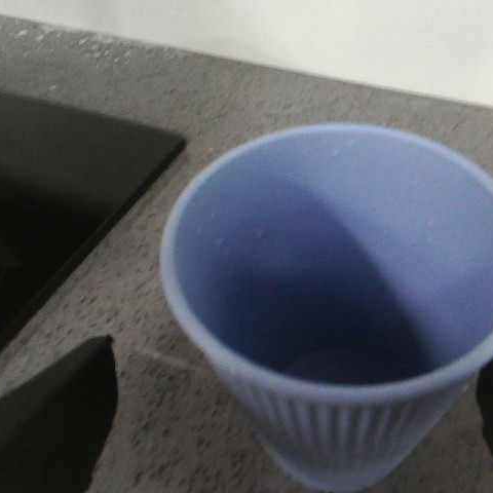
The three-part move needed to put the fingertips on the dark range hood is 5.6 inches left, 0.1 inches up and 7.3 inches forward.
The lateral correction needed for the pale blue ribbed cup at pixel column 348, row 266 is to the right.
The gripper's remaining advance to be level with the pale blue ribbed cup is 2.5 inches.
